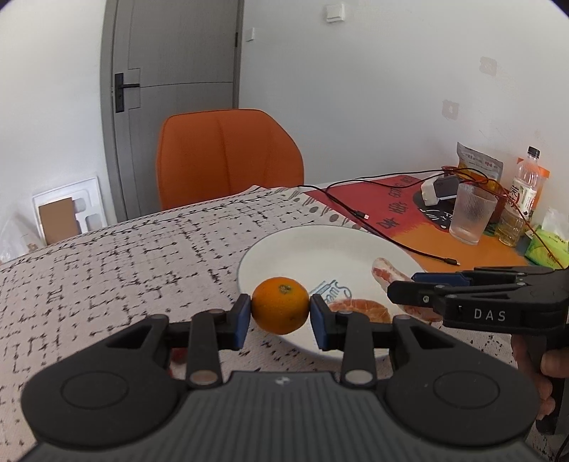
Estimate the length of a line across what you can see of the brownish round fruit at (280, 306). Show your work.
Actual span ≈ 3.4 cm
Edge pixels: (280, 277), (280, 334)
Apparent span = 334 − 277 = 57 px
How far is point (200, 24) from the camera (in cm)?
117.4
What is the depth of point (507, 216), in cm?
42.5
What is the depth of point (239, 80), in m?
1.517
